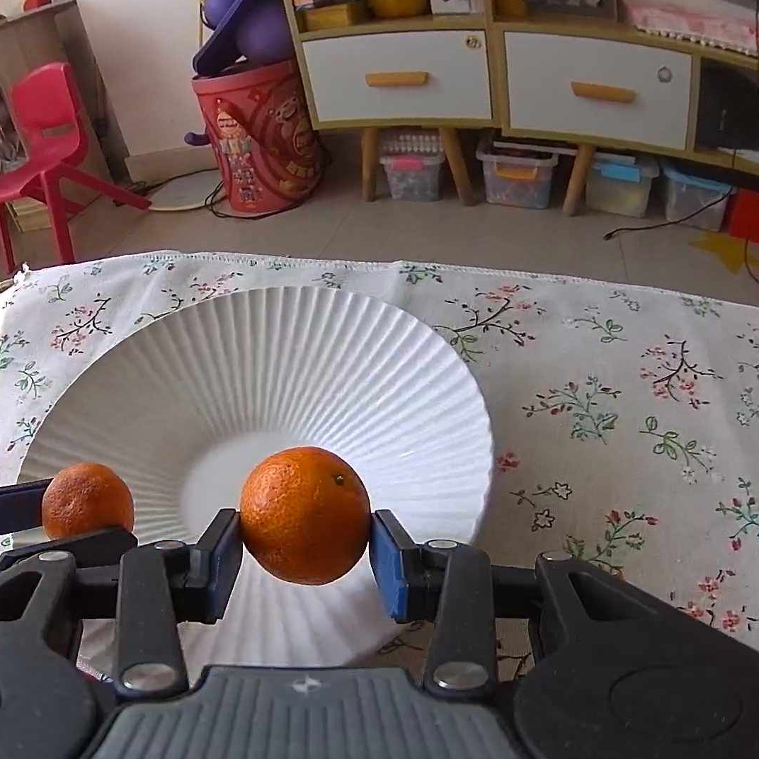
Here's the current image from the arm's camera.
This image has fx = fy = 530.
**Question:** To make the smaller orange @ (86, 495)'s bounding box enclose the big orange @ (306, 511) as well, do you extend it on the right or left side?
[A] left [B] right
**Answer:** [B]

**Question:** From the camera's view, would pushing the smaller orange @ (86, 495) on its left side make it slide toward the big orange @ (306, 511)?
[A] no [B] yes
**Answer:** [B]

